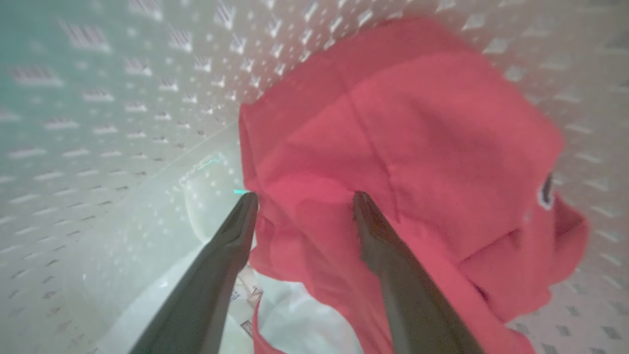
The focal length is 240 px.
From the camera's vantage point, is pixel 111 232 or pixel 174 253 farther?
pixel 174 253

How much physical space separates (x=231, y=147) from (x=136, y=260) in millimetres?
98

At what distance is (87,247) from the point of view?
135 mm

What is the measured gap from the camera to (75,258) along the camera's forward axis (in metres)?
0.134

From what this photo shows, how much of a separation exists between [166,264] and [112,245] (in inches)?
1.36

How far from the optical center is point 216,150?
15.0 cm

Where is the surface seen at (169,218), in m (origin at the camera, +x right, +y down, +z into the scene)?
(-0.092, 0.032, 0.153)

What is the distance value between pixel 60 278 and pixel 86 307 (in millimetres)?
29

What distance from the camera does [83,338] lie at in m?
0.145

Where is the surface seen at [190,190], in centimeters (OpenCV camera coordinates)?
(-7.8, 1.4, 15.3)

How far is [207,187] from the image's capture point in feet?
0.508

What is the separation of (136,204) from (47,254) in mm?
47

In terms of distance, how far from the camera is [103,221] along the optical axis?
0.435 feet

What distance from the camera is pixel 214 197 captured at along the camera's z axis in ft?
0.516

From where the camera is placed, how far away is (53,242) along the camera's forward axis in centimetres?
11.3

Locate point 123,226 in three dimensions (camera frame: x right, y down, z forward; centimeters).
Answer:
(-11.5, 3.6, 14.2)

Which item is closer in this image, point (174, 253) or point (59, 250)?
point (59, 250)

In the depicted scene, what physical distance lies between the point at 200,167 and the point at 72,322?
0.129m

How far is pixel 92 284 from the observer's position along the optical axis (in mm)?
145
